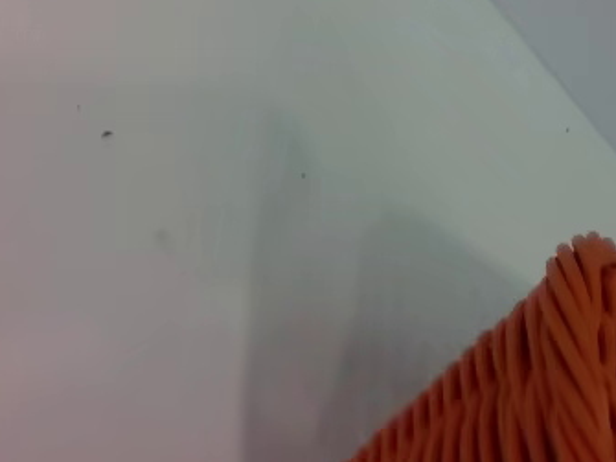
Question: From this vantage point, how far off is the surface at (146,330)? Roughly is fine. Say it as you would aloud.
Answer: twenty-four centimetres

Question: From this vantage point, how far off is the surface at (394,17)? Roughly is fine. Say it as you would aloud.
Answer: forty centimetres

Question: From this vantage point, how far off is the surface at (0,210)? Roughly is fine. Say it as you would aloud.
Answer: twenty-two centimetres

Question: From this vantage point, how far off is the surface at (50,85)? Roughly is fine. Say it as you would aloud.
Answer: twenty-four centimetres

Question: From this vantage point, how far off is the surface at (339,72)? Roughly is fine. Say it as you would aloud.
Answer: thirty-five centimetres

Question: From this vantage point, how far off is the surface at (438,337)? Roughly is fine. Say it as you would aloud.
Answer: thirty-five centimetres

